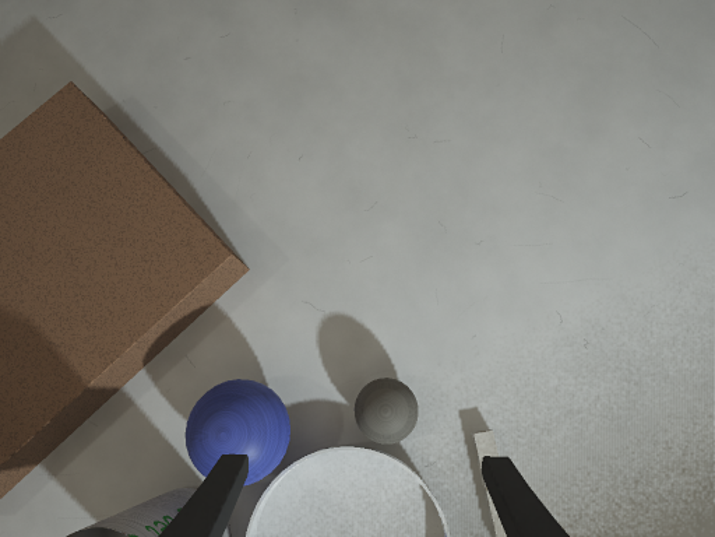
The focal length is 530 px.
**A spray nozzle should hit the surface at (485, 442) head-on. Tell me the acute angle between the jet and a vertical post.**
around 1°

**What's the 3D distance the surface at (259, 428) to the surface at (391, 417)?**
around 8 cm

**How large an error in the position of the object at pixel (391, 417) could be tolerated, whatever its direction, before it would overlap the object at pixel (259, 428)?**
around 4 cm

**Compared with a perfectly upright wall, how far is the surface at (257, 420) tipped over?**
around 51°

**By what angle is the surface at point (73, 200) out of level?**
around 0°

